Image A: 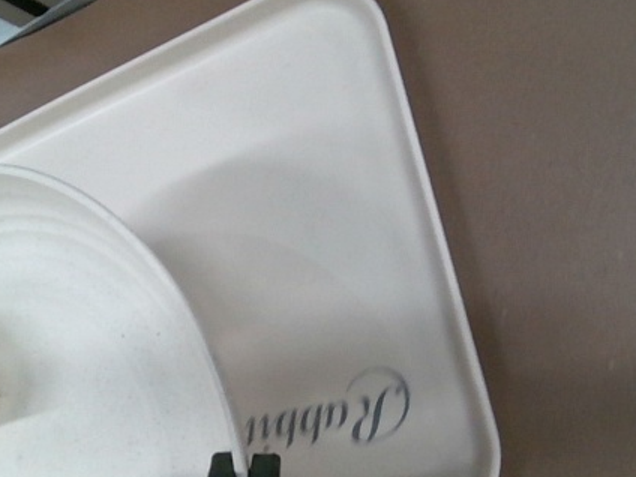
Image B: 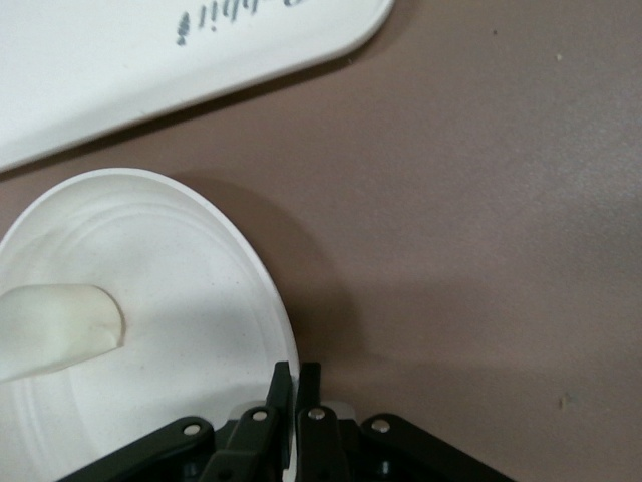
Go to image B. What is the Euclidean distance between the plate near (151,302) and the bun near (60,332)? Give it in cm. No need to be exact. 4 cm
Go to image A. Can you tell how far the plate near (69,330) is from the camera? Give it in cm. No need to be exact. 18 cm
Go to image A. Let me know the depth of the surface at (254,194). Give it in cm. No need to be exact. 25 cm
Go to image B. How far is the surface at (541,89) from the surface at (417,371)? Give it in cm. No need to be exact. 12 cm
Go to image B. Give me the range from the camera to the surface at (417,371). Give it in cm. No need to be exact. 16 cm
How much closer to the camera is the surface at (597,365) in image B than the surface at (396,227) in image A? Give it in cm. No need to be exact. 8 cm
